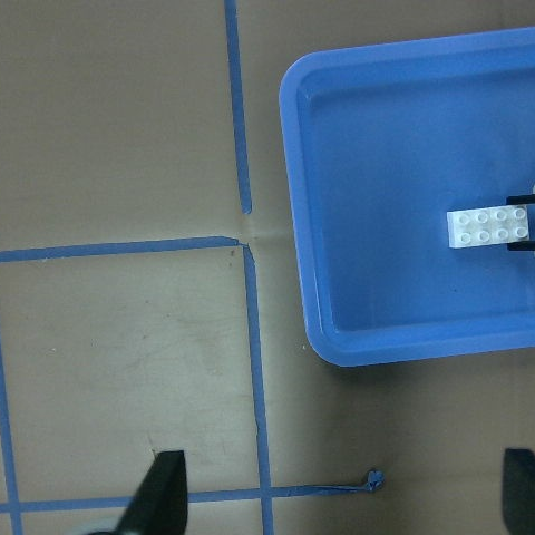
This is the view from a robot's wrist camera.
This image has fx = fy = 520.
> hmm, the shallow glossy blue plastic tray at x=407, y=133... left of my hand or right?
right
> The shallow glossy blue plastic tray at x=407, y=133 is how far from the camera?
18.1 inches
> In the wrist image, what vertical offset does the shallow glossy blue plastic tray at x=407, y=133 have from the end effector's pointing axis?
5.7 inches up
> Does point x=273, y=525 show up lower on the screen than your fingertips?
yes
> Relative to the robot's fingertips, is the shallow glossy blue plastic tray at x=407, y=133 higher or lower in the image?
higher
